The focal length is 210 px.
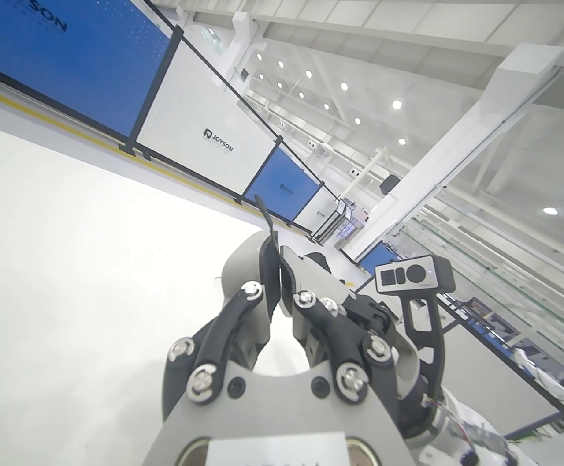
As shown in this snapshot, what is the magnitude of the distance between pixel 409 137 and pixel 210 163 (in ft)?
11.957

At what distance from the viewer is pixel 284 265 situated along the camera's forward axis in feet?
0.394

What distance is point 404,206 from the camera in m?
2.622

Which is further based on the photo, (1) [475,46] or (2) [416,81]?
(2) [416,81]

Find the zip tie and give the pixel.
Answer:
(264,211)

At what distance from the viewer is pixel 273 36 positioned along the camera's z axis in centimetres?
427.2

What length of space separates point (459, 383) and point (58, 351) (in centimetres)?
115.2

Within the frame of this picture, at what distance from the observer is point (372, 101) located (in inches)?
143.45

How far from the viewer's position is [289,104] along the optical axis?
5345 mm

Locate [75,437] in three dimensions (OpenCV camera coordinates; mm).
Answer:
(-140, 133, 126)

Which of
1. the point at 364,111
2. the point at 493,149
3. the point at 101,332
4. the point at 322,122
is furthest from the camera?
the point at 322,122

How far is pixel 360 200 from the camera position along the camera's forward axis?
453.3 cm

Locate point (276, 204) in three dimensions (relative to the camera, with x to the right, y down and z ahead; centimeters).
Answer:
(-2.0, -61.6, 305.7)

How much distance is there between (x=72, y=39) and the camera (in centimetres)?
125.5

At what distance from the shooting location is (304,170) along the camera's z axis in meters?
2.857

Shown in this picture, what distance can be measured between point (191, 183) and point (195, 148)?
15.07 inches

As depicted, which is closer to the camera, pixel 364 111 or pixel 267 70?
pixel 364 111

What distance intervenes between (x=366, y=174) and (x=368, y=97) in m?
1.463
